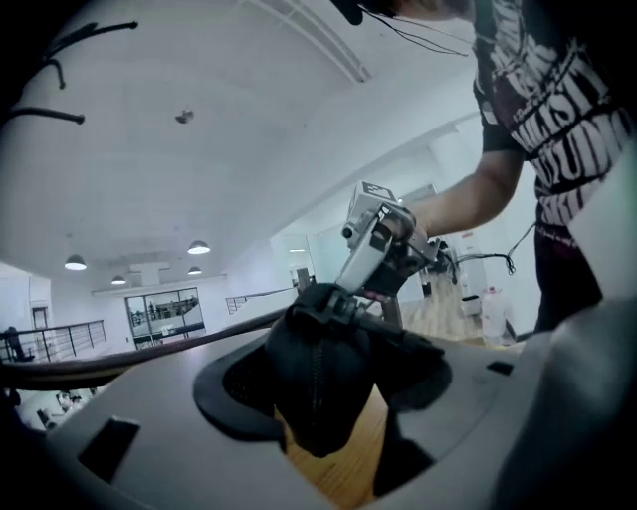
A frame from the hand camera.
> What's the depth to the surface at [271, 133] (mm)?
The depth is 2179 mm.
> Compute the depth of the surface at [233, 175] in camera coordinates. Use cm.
273.6 cm.
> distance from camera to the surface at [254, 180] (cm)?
The surface at [254, 180] sits about 310.3 cm away.
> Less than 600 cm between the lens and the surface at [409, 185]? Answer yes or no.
Yes
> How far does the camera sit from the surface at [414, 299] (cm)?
Roughly 304.8 cm.
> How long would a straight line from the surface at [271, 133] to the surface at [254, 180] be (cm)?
Approximately 121.4 cm.
